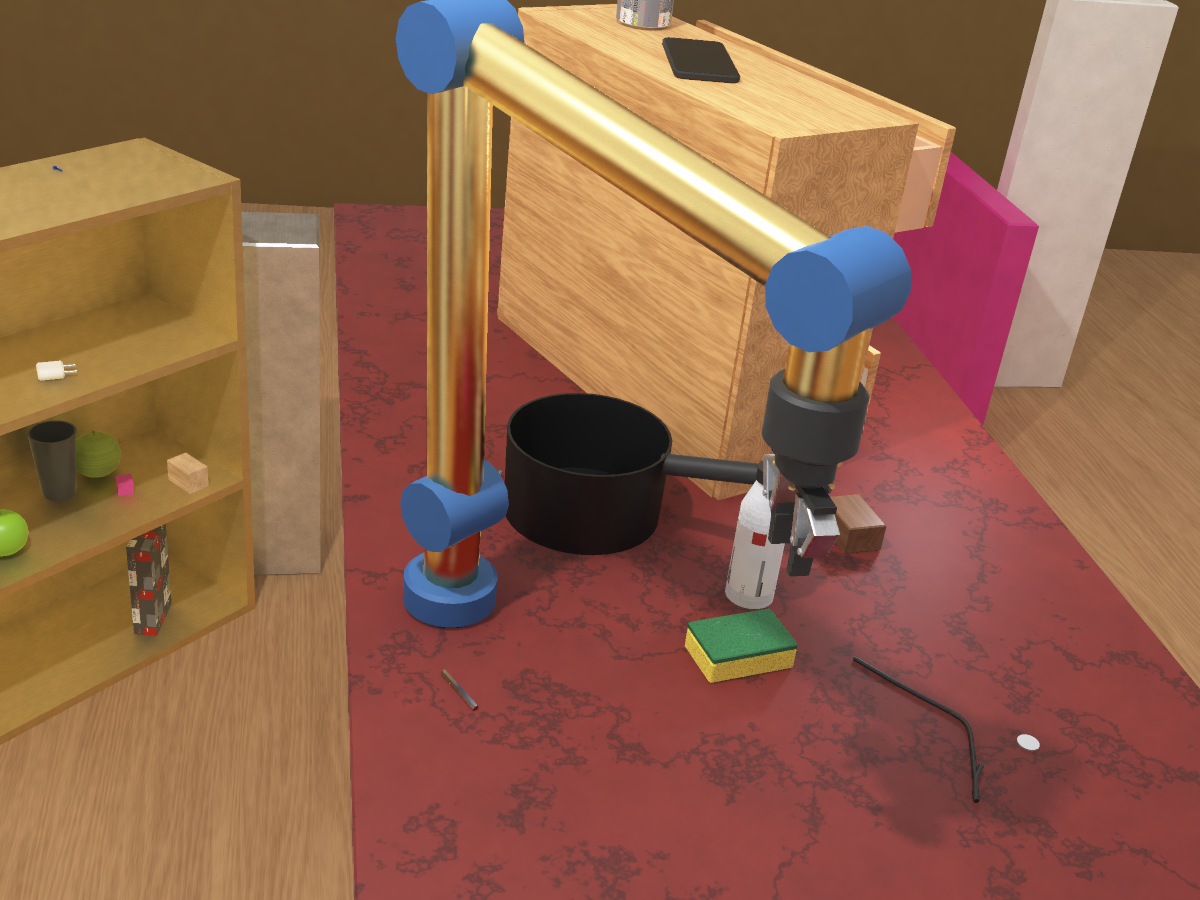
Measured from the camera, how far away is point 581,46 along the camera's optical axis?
59.86 inches

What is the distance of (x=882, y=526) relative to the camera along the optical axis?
55.50 inches

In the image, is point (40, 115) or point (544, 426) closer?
point (544, 426)

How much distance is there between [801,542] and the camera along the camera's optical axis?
3.058ft

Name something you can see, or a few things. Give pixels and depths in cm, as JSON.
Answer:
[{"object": "block", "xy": [857, 525], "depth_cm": 140.4}, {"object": "pot", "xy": [595, 449], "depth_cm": 148.9}]

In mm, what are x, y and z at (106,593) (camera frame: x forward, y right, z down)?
(2330, -848, 247)

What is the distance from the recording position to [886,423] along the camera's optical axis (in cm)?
167.4

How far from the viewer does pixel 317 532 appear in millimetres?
2415

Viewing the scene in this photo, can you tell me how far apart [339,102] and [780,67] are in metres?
2.589

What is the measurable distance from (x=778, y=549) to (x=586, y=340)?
459mm

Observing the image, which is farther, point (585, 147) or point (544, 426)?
point (544, 426)

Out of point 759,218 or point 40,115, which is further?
point 40,115

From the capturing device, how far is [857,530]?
4.598 ft

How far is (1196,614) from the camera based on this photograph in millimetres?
2638

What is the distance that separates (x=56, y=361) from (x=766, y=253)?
4.525 feet

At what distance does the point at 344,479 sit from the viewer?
1440mm

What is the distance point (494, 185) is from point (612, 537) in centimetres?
283.1

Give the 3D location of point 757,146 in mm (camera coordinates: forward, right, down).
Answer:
(1300, 151, -291)
